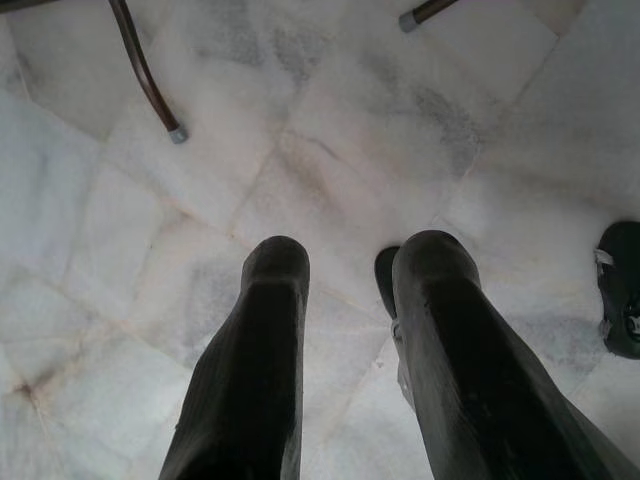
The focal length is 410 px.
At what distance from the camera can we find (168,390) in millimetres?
677

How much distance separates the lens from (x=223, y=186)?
0.628m

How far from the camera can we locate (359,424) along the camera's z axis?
627 mm

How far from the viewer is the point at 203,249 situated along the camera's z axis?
0.645m

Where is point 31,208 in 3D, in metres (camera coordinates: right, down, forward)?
(-0.497, -0.055, 0.693)

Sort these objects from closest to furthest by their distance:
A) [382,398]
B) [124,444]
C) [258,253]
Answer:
[258,253] < [382,398] < [124,444]

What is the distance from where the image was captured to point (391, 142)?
1.909 feet

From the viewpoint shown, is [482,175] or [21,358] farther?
[21,358]

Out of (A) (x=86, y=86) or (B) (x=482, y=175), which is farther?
(A) (x=86, y=86)

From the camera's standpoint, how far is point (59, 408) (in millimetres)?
721

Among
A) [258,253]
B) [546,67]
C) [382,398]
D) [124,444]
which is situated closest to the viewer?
[258,253]

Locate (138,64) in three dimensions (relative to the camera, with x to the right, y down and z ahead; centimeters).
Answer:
(-24.3, -23.3, 53.6)

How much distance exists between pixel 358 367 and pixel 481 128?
1.275ft

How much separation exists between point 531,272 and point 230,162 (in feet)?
1.530

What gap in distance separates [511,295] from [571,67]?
317mm

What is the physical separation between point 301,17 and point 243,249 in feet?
1.154

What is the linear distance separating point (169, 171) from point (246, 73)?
0.192 metres

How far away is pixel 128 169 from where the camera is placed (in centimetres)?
65.3

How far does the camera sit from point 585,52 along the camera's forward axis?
533 millimetres

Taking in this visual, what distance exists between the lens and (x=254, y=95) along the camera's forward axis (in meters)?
0.606

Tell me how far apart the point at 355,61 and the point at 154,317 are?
509 millimetres

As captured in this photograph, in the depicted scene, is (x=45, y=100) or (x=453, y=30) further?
(x=45, y=100)

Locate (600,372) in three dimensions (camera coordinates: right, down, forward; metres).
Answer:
(0.389, 0.185, 0.568)
